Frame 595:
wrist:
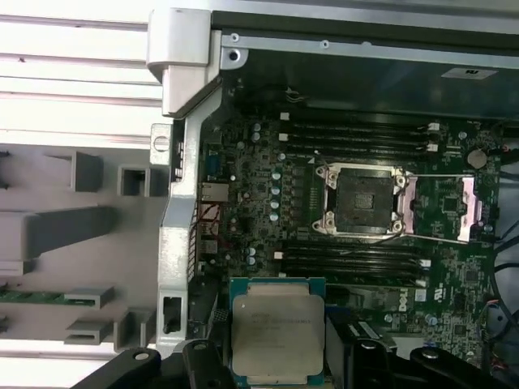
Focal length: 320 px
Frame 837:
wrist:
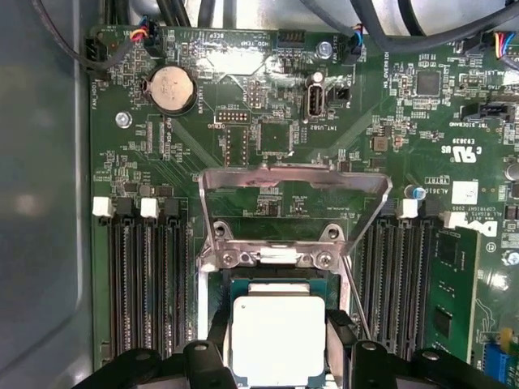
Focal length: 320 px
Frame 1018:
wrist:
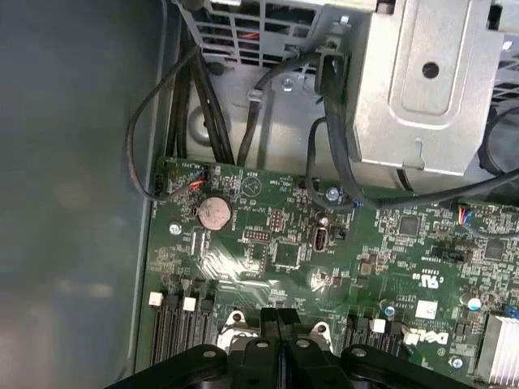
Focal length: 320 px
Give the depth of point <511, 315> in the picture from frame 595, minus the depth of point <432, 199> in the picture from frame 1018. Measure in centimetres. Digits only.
13.0
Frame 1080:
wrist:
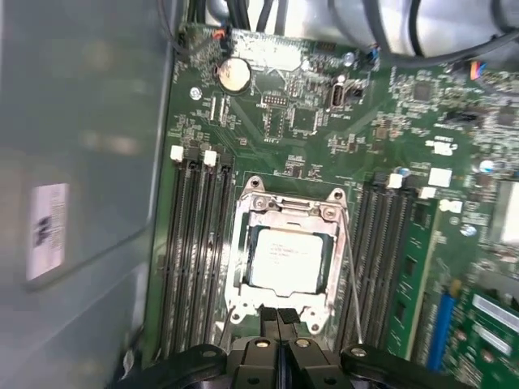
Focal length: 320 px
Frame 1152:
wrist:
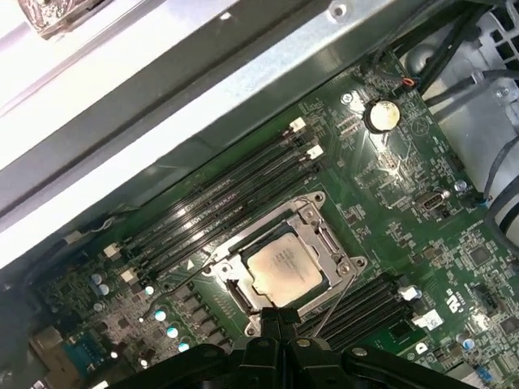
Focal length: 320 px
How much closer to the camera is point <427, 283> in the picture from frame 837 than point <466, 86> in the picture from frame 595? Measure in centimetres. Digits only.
8.4
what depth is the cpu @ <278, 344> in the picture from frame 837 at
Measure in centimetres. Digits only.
14.8
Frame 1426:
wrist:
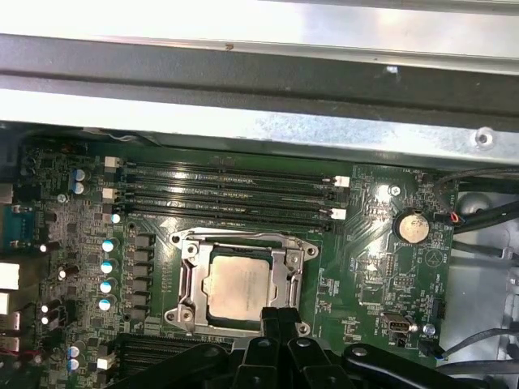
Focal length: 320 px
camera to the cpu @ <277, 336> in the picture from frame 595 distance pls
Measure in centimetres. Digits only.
14.9
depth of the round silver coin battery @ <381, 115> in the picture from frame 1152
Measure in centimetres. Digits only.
21.7
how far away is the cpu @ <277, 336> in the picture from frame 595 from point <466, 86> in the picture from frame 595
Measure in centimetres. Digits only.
23.3
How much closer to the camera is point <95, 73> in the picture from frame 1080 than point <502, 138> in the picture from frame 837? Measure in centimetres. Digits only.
3.8
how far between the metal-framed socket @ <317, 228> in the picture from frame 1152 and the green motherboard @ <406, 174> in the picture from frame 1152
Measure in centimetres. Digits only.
7.4
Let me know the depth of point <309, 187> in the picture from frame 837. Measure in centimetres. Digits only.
16.0
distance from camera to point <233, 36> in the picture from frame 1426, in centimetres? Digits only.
24.3
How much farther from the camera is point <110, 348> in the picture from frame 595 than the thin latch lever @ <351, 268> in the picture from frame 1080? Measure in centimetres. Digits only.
12.6
